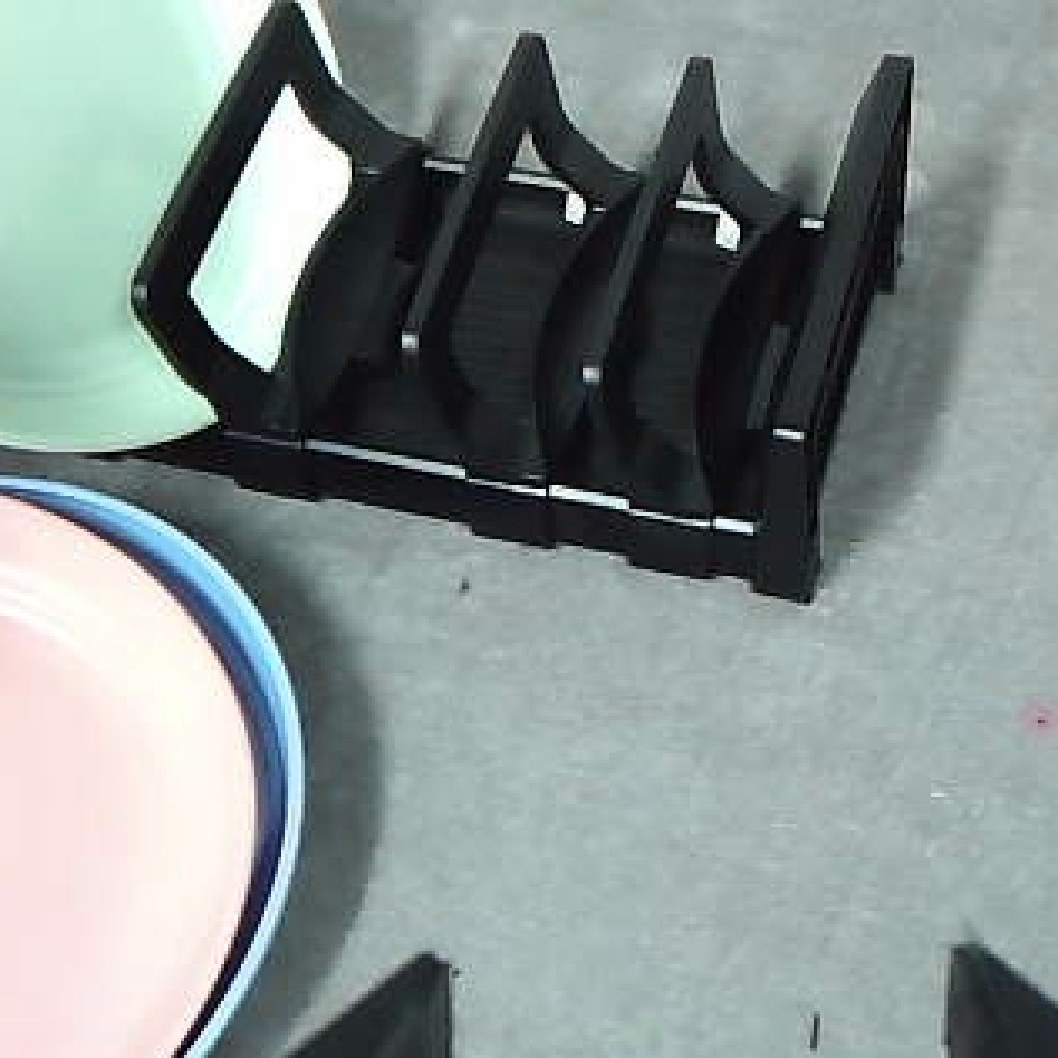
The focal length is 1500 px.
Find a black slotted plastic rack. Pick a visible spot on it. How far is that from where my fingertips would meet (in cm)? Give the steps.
Where the fingertips would meet: pixel (701, 1000), depth: about 12.3 cm
Black slotted plastic rack: pixel (607, 400), depth: about 35.4 cm
Forward = object depth - fingertip depth = 35.4 - 12.3 = 23.1 cm
Right of the fingertips: about -2.0 cm
Down from the fingertips: about -8.6 cm
Distance = sqrt(forward^2 + right^2 + down^2) = sqrt(23.1^2 + (-2.0)^2 + (-8.6)^2) = 24.7 cm
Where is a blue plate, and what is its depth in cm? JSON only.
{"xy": [205, 590], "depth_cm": 38.6}
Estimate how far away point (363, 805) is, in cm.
39.0
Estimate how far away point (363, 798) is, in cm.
39.0
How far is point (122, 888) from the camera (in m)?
0.379
